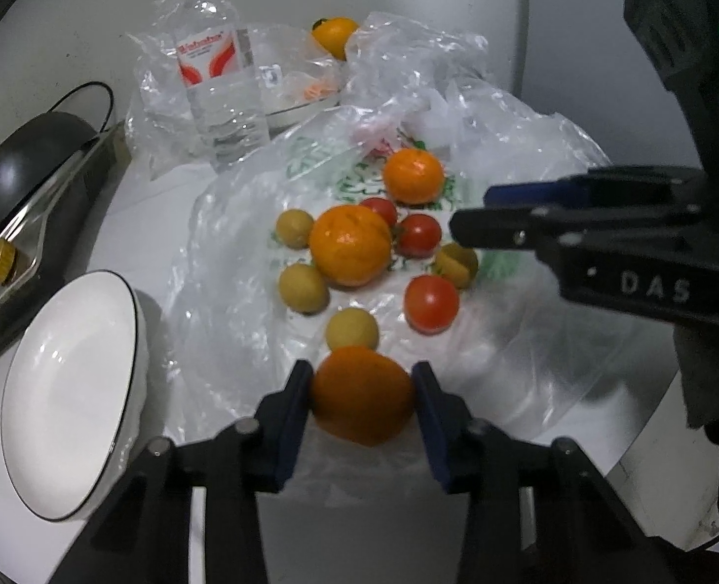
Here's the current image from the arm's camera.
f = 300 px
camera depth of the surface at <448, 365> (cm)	13.7
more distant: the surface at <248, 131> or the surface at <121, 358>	surface at <248, 131>
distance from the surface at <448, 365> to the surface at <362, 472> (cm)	6.4
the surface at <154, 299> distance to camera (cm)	17.9
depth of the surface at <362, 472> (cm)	10.8
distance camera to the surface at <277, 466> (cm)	6.4
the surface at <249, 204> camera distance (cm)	18.6
